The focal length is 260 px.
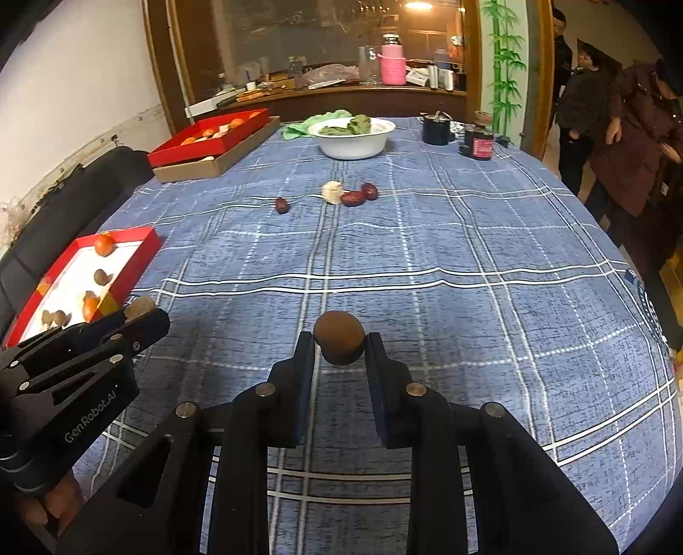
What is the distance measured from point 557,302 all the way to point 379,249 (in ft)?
0.592

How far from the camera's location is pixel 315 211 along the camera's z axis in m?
0.305

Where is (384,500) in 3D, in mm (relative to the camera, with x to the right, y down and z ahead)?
(25, 121, 103)

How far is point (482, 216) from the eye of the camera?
0.889 ft

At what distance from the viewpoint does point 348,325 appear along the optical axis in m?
0.118

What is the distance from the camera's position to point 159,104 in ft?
3.672

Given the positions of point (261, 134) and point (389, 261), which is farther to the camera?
point (261, 134)

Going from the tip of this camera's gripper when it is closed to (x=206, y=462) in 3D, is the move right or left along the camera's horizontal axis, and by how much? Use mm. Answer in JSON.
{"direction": "left", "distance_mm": 40}

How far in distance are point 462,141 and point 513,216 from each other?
287 mm

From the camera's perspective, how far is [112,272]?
0.270 metres

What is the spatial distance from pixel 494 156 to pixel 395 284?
1.279 feet

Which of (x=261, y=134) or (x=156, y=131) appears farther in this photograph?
(x=156, y=131)

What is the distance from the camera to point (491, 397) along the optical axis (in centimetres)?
13.6

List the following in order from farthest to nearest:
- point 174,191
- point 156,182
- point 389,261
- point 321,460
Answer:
point 156,182, point 174,191, point 389,261, point 321,460

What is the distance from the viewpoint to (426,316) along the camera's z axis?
0.187 metres

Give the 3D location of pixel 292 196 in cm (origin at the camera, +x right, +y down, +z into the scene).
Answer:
(-6.1, -11.0, 33.9)

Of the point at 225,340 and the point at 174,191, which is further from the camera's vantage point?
the point at 174,191

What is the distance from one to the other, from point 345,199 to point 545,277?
0.237m

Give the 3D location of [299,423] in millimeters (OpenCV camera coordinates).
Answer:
(-11, 43, 68)

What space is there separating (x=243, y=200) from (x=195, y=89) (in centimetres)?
114.6

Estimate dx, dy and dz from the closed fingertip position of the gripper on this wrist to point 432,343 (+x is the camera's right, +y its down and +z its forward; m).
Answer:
(0.065, 0.009, 0.042)

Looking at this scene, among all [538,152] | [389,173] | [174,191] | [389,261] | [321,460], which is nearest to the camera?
[321,460]

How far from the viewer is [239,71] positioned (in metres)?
0.915

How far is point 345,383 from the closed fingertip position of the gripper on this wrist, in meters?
0.043

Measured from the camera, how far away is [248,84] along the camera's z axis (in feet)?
2.902

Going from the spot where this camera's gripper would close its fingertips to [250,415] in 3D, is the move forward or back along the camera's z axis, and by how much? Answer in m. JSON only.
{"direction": "back", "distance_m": 0.064}

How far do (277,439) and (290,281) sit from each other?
0.170 m
